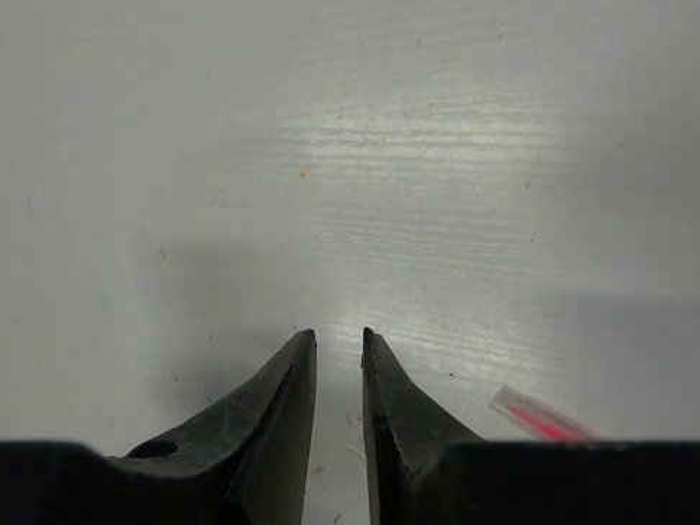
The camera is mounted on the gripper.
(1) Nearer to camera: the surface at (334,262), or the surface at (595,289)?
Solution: the surface at (595,289)
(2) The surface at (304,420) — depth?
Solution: roughly 12 cm
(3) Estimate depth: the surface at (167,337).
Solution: roughly 34 cm
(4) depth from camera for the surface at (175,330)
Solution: roughly 33 cm
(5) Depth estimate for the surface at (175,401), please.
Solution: roughly 34 cm
